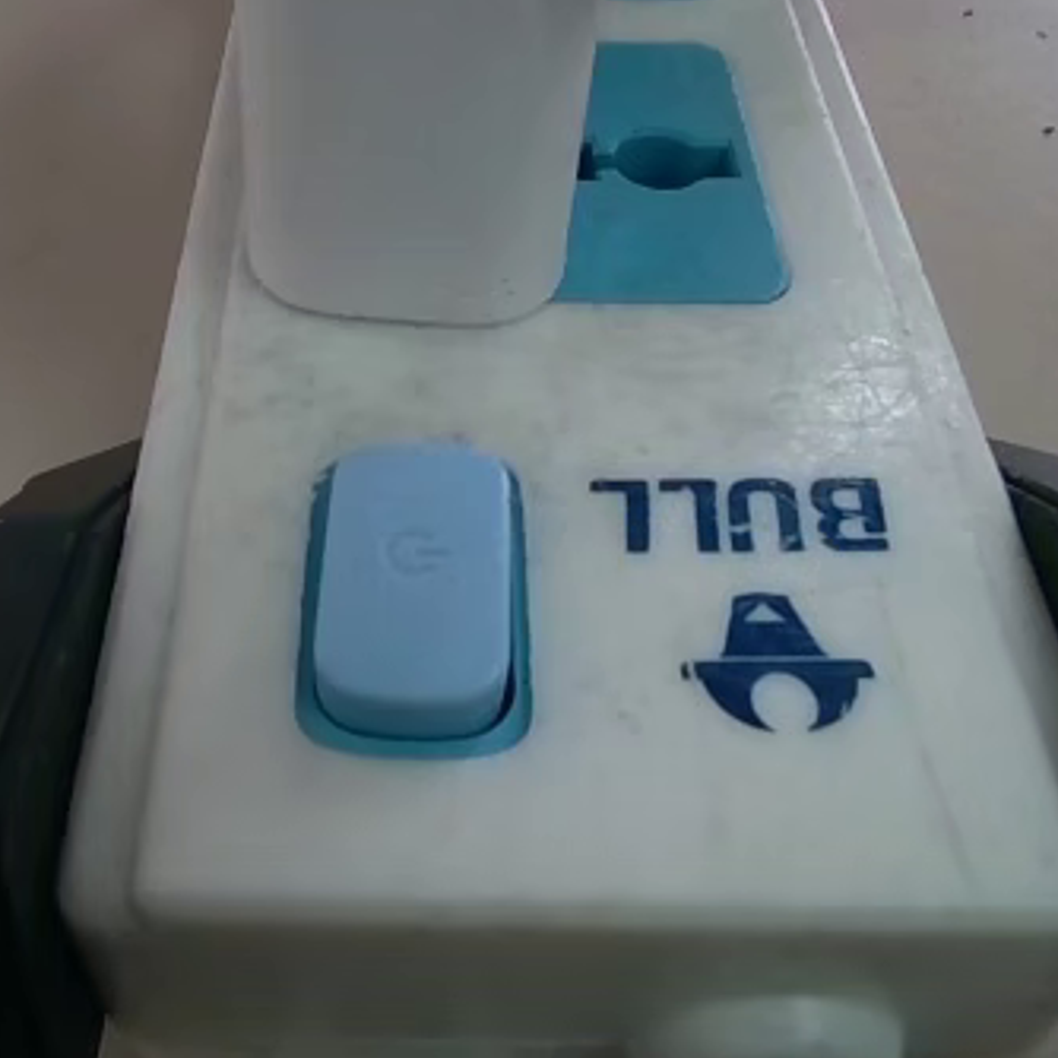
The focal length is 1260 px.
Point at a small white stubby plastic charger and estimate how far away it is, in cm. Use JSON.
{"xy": [749, 901], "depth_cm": 6.5}
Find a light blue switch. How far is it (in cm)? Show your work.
Position in the image: (410, 641)
Opposite edges: (315, 586), (514, 597)
Size in pixels = √((514 − 315)² + (597 − 586)²) = 199 px
Real size ≈ 1.2 cm
Distance from the camera = focal length × real size ÷ size in pixels = 1260 × 1.2 ÷ 199 = 7.6 cm
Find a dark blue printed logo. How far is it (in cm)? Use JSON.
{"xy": [771, 641], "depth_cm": 7.5}
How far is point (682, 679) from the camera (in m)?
0.074
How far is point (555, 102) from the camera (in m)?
0.085
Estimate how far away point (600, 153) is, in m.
0.106
